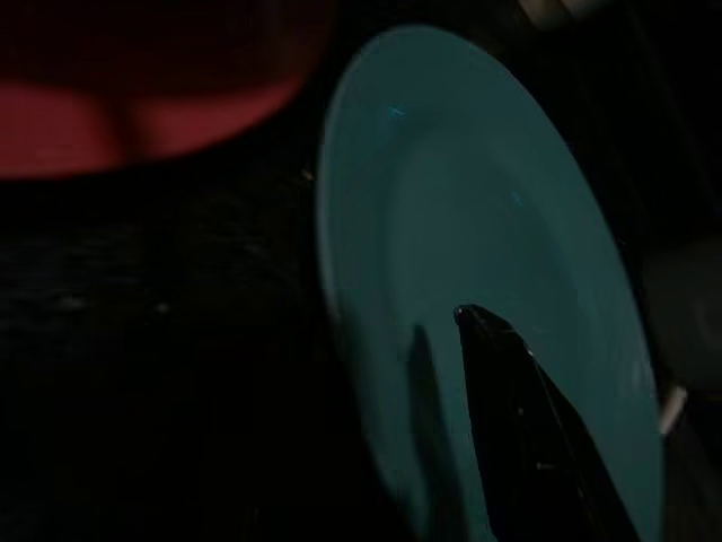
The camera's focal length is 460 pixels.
- Tell me how far into the scene the spot at (168,113) sits, measured from the camera. Use meters. Just the number.
= 0.099
- Which of the spot at (643,504) or the spot at (295,87) is the shorter distance from the camera?
= spot at (295,87)
- What distance is the spot at (501,31) from the camera at, in meters? Just the number.
= 0.265
- How far back from the lens is the spot at (88,148), in meters? Just the number.
= 0.087
- Is the spot at (51,332) more remote from the camera than the spot at (681,117)?
= No.
- In three-dimensional space, how far apart are the spot at (88,148) and the spot at (501,31), in meters? Just the number.
= 0.251
